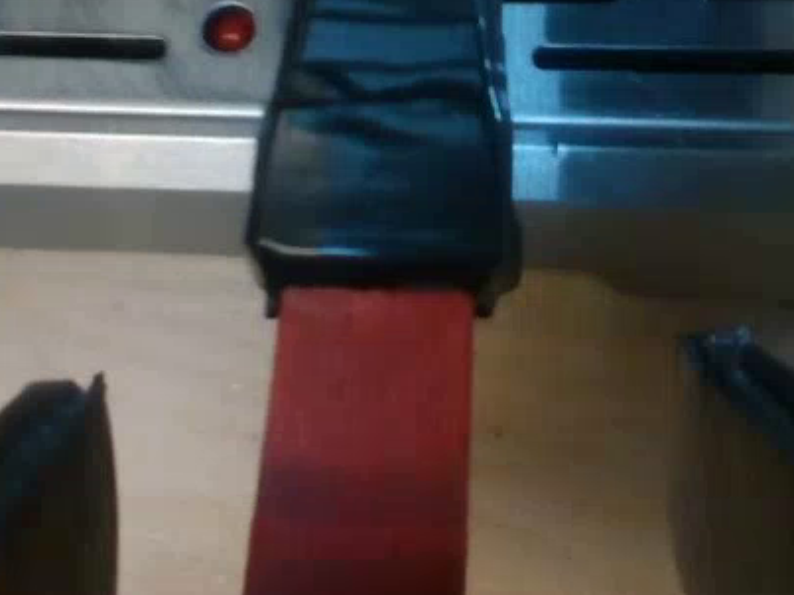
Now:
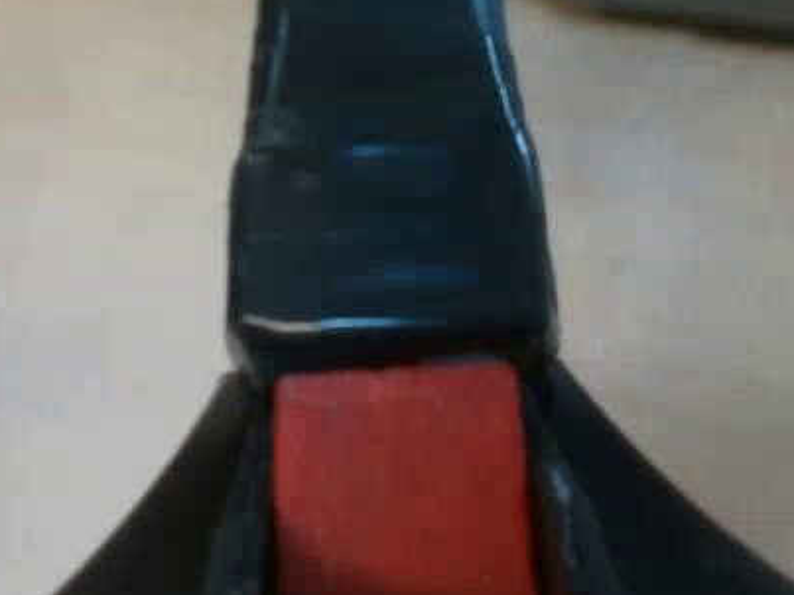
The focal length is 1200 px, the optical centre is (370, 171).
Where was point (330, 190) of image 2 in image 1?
moved
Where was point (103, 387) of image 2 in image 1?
out of view
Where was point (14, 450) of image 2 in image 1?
out of view
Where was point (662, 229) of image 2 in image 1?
hidden
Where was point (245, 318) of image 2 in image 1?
on the gripper
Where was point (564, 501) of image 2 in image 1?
on the gripper
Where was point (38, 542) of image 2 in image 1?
out of view
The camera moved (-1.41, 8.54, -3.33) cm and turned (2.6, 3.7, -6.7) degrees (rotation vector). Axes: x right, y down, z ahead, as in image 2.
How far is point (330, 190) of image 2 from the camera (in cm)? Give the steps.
Match in image 1: it moved, so can't triangulate
Estimated depth ≈ 9.5 cm
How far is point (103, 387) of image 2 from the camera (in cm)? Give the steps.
Match in image 1: out of view, so can't triangulate
Estimated depth ≈ 27.1 cm
